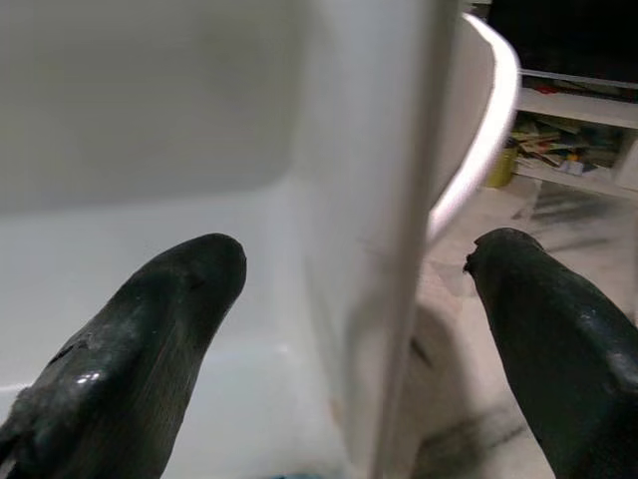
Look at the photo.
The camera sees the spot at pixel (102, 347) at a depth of 5.7 centimetres.
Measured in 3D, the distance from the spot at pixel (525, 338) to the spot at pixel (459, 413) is 89.4 centimetres.
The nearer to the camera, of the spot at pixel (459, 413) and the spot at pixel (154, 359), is the spot at pixel (154, 359).
